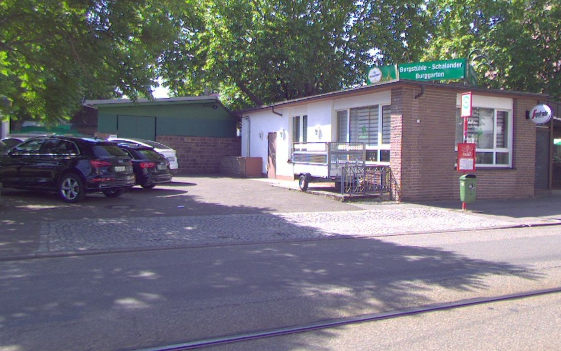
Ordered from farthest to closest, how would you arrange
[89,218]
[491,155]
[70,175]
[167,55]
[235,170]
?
1. [167,55]
2. [235,170]
3. [491,155]
4. [70,175]
5. [89,218]

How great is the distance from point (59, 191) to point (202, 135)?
1398 cm

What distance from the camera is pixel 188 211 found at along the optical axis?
10.8 metres

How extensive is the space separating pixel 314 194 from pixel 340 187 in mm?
769

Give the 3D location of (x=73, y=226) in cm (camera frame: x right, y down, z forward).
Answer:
(-371, 88, 877)

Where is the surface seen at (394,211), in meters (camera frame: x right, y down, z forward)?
(2.79, 0.85, 12.14)

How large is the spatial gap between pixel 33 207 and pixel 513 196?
1381 centimetres

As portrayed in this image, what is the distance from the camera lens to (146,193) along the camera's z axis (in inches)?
535

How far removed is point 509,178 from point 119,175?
40.9 feet

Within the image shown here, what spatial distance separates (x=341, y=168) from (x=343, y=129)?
10.0 ft

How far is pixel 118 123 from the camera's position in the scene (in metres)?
24.4

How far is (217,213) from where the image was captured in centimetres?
1067

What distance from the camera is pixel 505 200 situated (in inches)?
583

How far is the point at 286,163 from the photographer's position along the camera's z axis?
21.1 meters

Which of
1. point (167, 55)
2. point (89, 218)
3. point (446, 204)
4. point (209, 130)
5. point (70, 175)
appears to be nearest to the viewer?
point (89, 218)

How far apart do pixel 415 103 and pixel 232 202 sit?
20.8ft

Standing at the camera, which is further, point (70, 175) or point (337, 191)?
point (337, 191)

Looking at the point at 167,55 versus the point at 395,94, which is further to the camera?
the point at 167,55

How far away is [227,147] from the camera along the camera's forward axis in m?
26.8

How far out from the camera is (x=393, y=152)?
47.9 feet

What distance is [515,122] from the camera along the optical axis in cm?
1661

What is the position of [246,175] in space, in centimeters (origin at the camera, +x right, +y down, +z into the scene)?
(-146, -3, 2095)

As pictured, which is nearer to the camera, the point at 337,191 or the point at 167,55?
the point at 337,191
